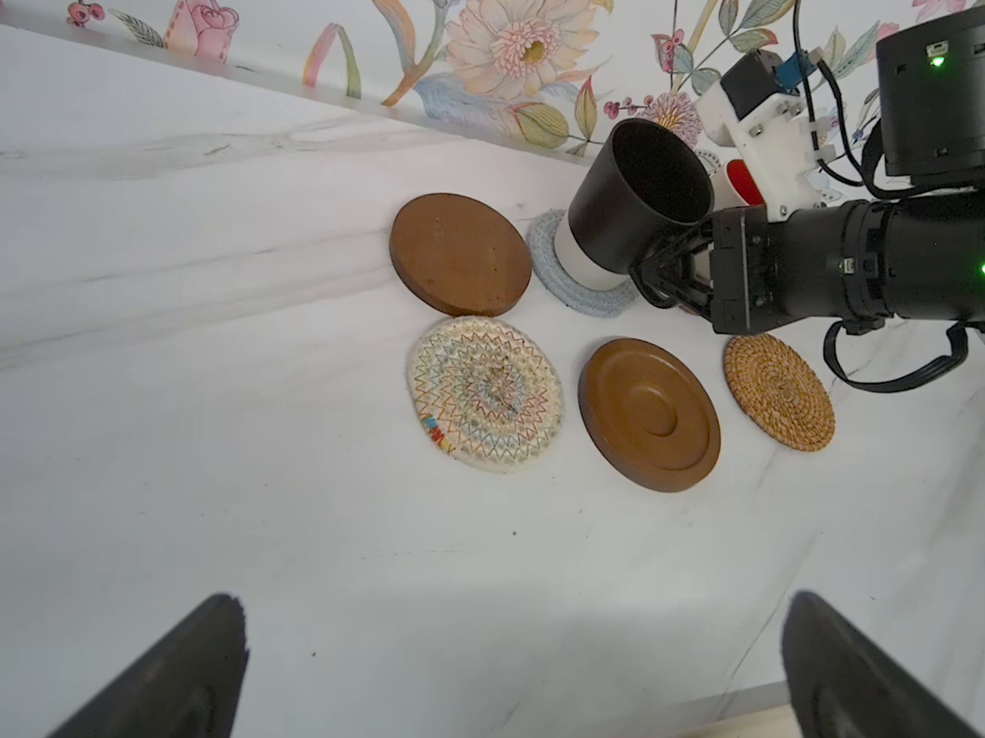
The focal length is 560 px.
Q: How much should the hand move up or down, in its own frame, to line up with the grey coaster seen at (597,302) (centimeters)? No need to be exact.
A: The gripper should go 10 centimeters down.
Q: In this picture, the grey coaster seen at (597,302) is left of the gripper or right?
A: The grey coaster seen at (597,302)? right.
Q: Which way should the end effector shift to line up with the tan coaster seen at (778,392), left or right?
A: Hmm, right.
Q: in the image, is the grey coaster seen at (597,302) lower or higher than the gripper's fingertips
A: In the image, the grey coaster seen at (597,302) appears higher than the gripper's fingertips.
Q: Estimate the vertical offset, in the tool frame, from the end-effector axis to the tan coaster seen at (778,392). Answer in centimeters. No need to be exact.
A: Go 18 centimeters down.
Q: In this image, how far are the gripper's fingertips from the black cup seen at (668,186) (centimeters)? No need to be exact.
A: Around 38 centimeters, I'd say.
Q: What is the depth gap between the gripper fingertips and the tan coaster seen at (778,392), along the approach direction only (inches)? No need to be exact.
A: Around 13 inches forward.
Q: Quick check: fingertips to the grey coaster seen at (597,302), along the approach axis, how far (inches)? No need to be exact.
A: Still 13 inches.
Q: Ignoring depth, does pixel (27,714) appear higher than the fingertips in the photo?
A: No.
